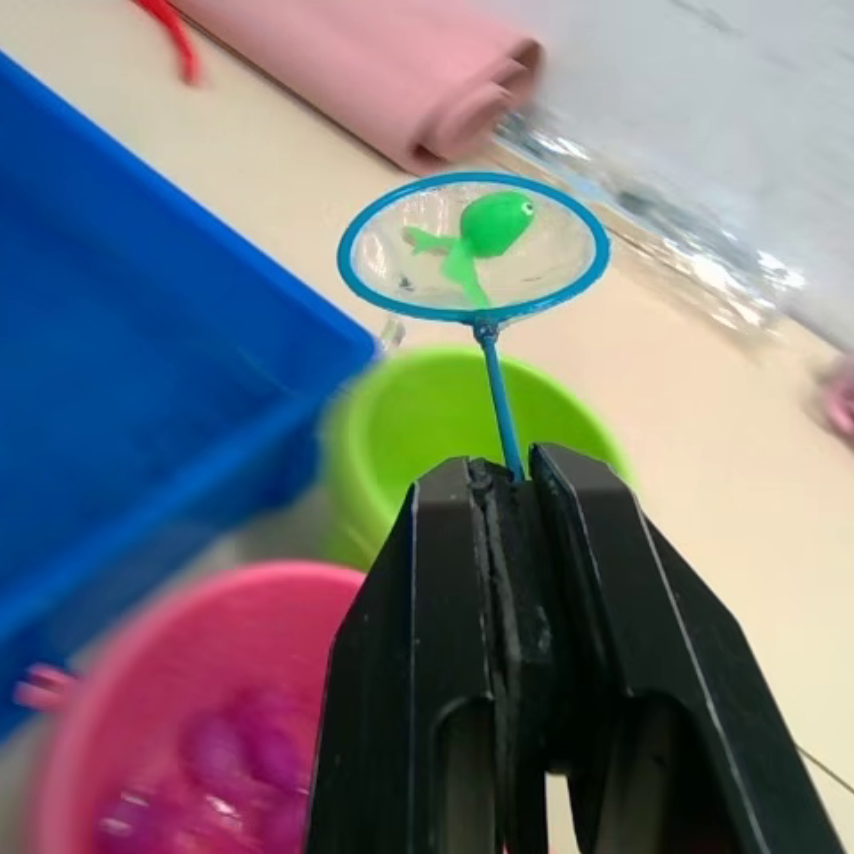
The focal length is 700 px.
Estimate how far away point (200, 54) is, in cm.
53.1
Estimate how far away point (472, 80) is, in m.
0.526
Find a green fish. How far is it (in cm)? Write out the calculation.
Pixel: (491, 223)
Opposite edges: (443, 271), (510, 190)
Apparent size = √((510 − 443)² + (271 − 190)²) = 105 px
Actual size ≈ 3.1 cm
Depth = focal length × actual size ÷ apparent size = 700 × 3.1 ÷ 105 = 20.7 cm
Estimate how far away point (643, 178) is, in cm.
61.2
